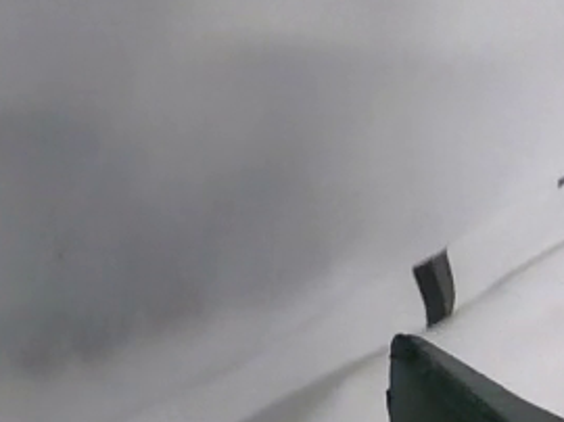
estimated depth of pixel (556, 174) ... 21.8 cm
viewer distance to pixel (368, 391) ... 22.0 cm
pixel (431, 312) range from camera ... 21.7 cm
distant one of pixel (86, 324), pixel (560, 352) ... pixel (560, 352)
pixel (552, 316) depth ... 24.5 cm
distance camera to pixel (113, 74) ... 14.3 cm
